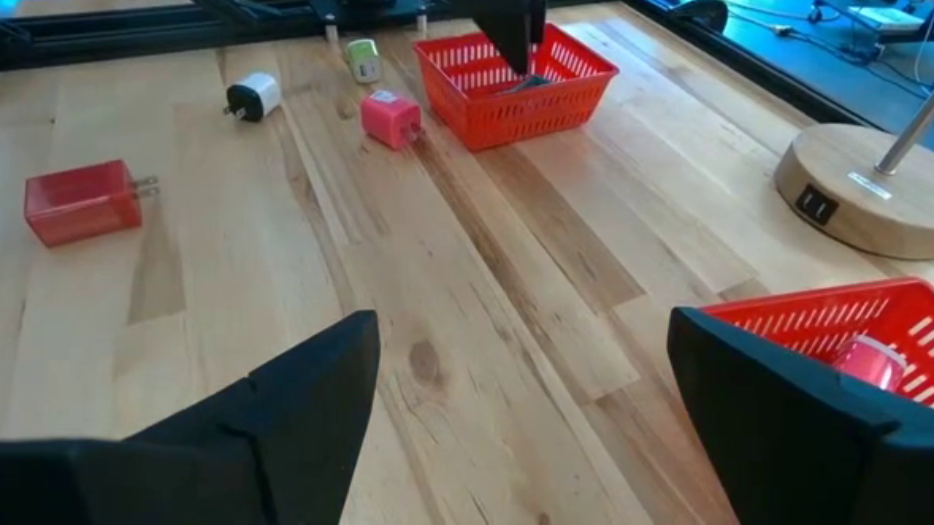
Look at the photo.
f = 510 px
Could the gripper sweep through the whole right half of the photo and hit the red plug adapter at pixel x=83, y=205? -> No
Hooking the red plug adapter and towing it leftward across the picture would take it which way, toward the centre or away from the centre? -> Away from the centre
